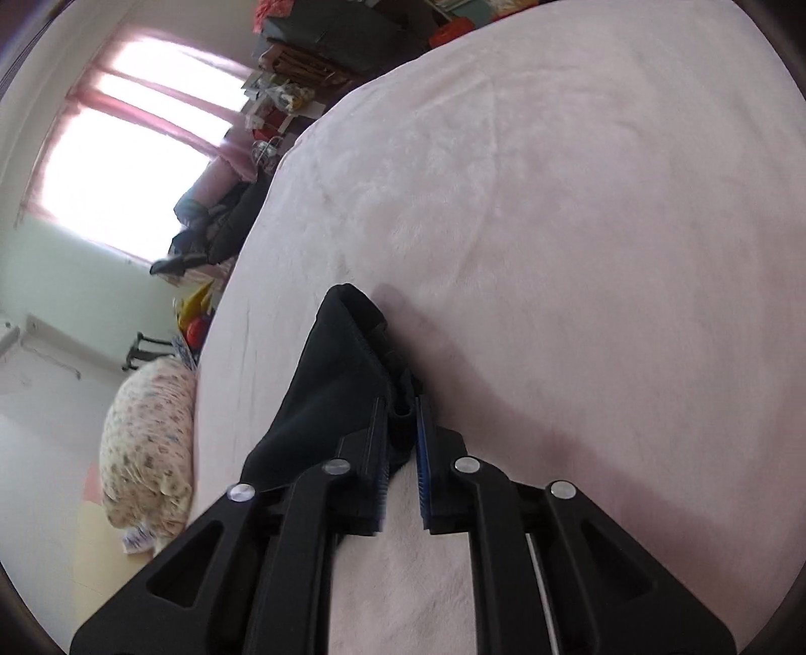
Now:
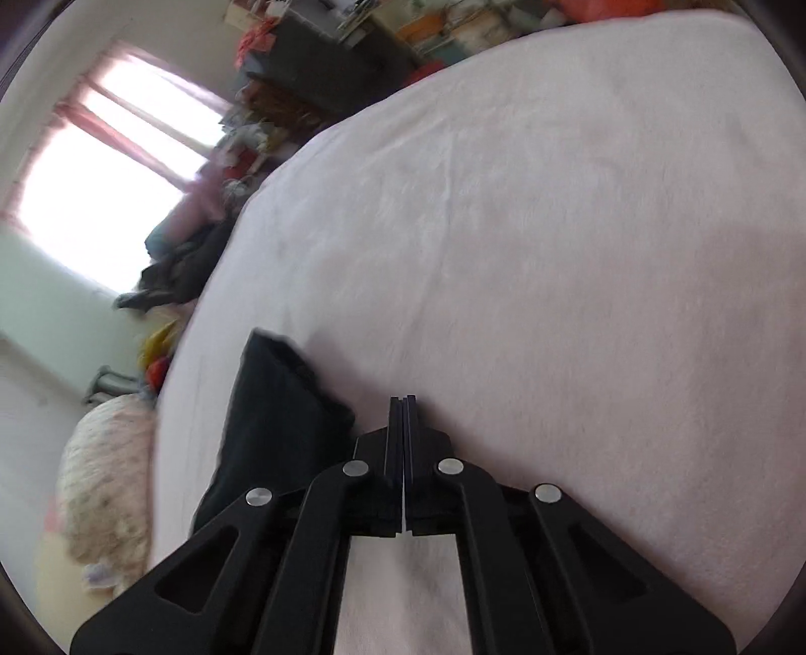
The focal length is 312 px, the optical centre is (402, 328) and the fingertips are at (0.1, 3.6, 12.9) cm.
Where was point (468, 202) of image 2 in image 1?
[512, 154]
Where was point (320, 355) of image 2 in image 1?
[383, 292]
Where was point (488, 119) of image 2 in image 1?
[525, 82]
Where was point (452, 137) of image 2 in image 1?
[493, 97]
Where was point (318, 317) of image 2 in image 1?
[373, 259]
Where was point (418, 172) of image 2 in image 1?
[463, 127]
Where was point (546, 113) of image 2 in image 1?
[578, 79]
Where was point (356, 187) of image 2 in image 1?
[402, 140]
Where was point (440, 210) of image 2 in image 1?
[488, 161]
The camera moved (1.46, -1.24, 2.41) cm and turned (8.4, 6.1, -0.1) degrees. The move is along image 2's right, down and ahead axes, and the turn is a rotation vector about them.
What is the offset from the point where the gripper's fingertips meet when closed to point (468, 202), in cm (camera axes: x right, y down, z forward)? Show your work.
Same point in image 1: (512, 154)
Lens distortion: too large to triangulate
Depth by eye: about 16.8 cm
Right of the camera: about 3.8 cm
Down from the camera: about -7.3 cm
From the fingertips = (right, down, depth) - fingertips = (3.8, -7.3, 16.8) - (0.1, 3.6, 12.9) = (3.7, -10.9, 3.9) cm
Between the fingers? no
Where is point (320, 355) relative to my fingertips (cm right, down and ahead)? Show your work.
Same point in image 1: (383, 292)
Lens distortion: too large to triangulate
Depth by eye: about 20.9 cm
Right of the camera: about -5.7 cm
Down from the camera: about 1.8 cm
From the fingertips = (right, down, depth) - fingertips = (-5.7, 1.8, 20.9) - (0.1, 3.6, 12.9) = (-5.8, -1.8, 8.0) cm
Between the fingers? no
